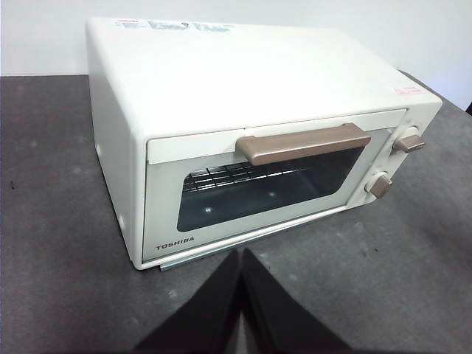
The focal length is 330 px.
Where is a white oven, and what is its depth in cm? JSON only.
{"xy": [240, 133], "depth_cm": 27.3}
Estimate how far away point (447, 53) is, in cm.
107.8
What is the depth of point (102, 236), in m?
0.402
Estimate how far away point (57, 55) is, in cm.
61.0
